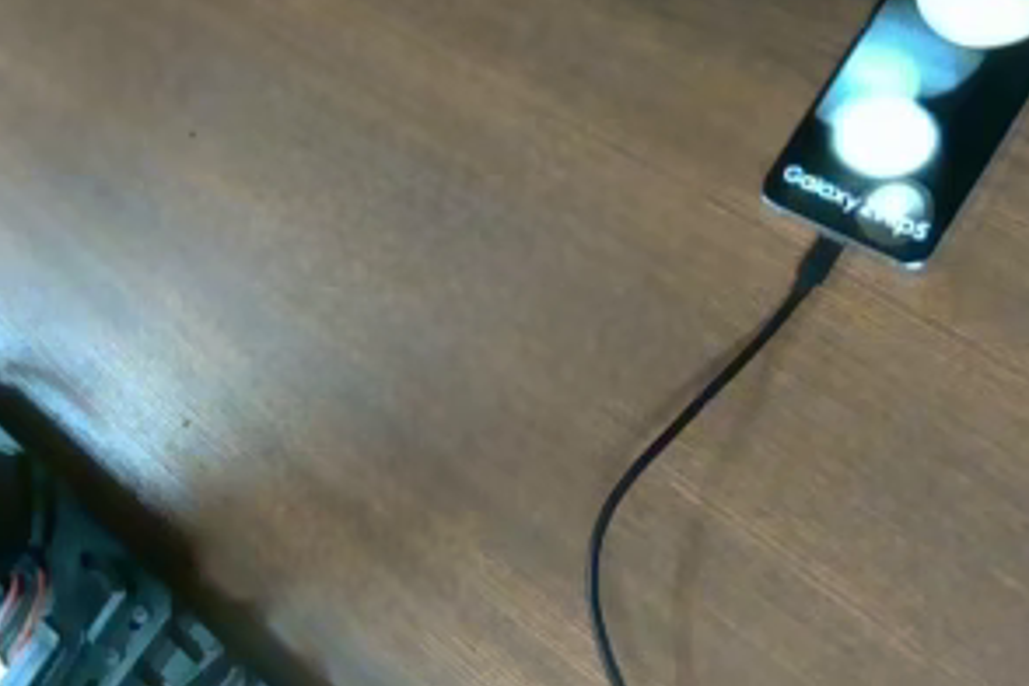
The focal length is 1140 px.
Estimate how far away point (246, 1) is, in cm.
57.7
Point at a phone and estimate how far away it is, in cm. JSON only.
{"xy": [911, 117], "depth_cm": 43.5}
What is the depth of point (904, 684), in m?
0.382
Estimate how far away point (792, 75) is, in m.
0.463
